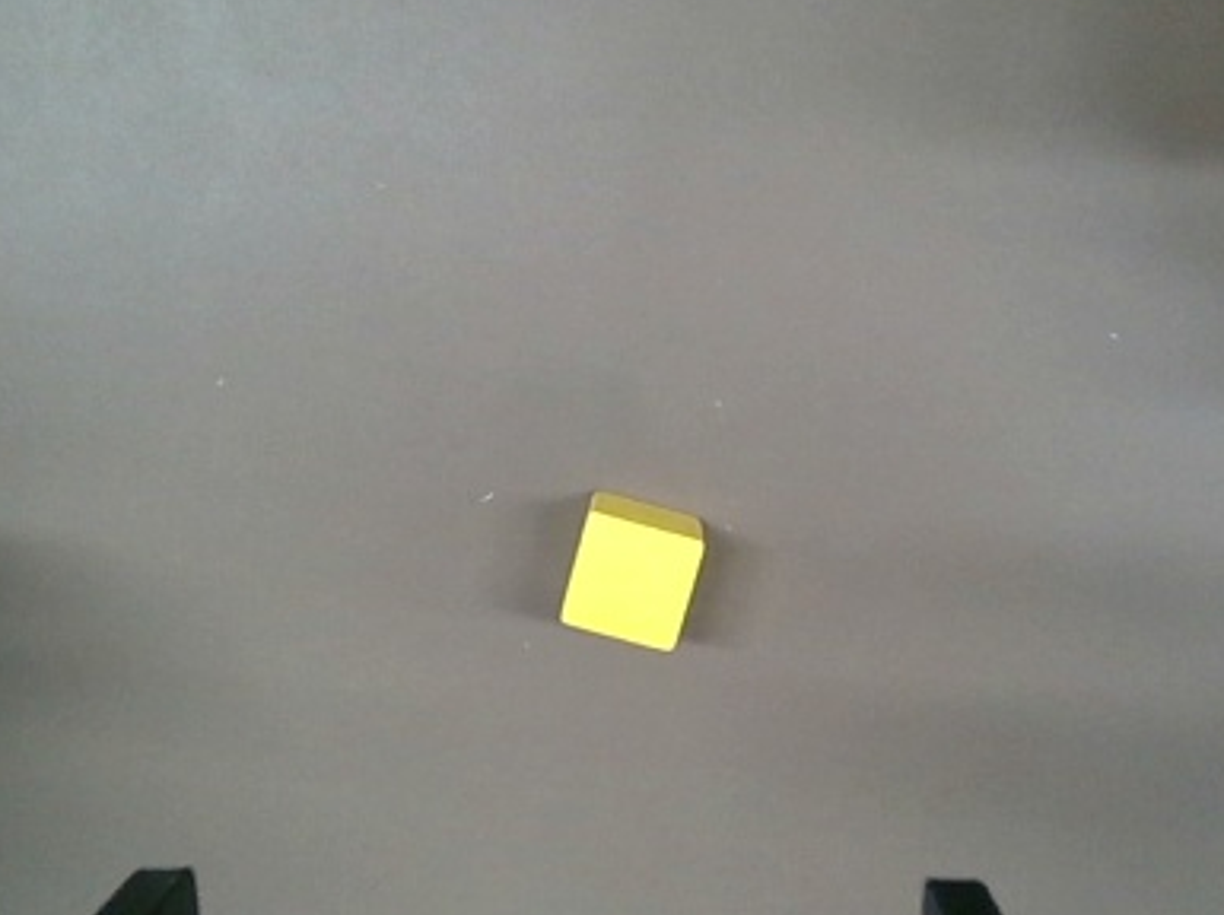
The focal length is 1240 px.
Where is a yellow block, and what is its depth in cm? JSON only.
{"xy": [640, 551], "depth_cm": 51.0}
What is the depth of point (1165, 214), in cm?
52.5
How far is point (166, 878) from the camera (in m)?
0.16
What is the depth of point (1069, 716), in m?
0.56
